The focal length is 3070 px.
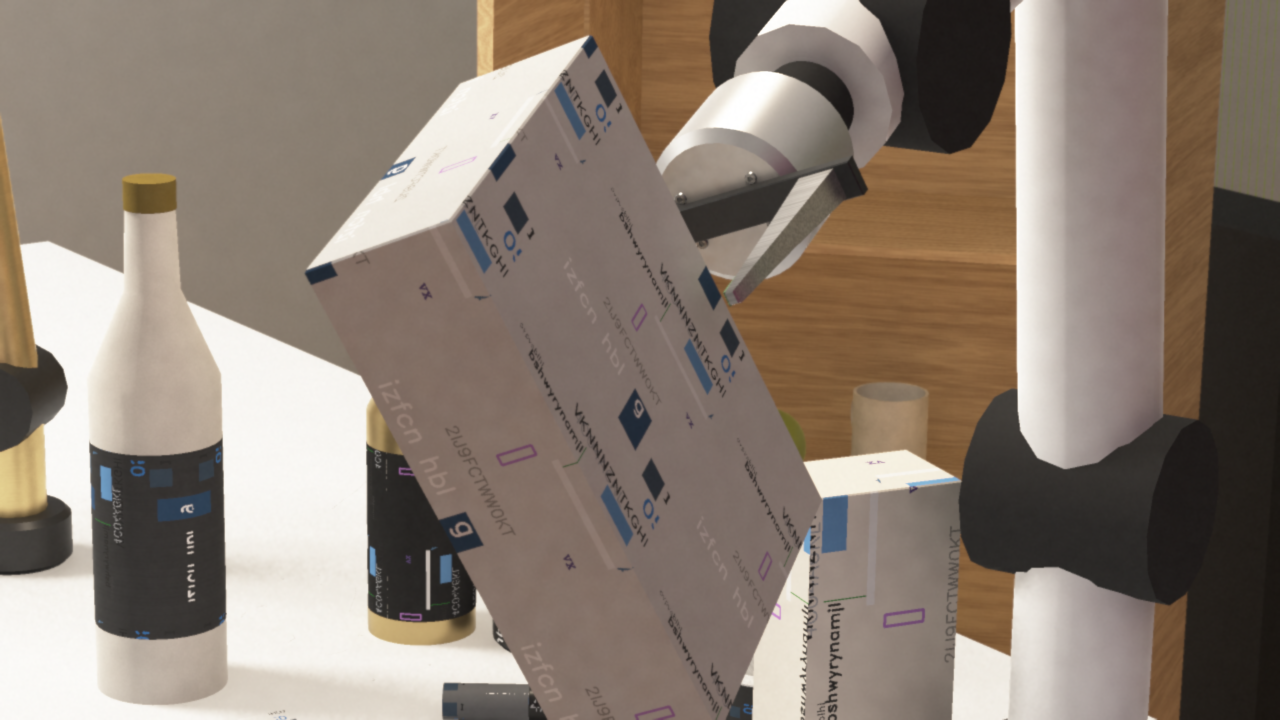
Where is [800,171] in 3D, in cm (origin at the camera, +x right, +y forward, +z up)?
(6.4, 121.9, 7.5)

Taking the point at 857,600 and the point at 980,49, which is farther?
the point at 857,600

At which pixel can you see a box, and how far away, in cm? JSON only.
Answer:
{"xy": [573, 393], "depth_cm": 105.2}

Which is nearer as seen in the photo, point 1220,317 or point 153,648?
point 153,648

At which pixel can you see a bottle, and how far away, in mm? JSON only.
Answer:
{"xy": [156, 475], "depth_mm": 1728}

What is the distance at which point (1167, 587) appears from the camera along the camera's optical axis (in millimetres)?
1554

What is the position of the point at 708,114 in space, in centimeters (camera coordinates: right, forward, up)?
(2.8, 124.7, 10.0)

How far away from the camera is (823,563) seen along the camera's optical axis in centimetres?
161.4

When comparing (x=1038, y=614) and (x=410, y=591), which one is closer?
(x=1038, y=614)

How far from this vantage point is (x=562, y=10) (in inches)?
110.01

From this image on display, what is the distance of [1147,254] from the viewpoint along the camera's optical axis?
1508mm

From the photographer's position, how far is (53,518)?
1.98 meters

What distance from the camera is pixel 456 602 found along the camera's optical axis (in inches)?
73.48

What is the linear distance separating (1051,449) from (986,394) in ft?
5.29

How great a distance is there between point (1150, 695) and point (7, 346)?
123.9cm

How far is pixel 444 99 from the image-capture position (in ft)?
17.41

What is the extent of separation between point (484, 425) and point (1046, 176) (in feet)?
1.73

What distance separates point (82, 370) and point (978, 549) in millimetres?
1081

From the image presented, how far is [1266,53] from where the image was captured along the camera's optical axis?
516.6cm
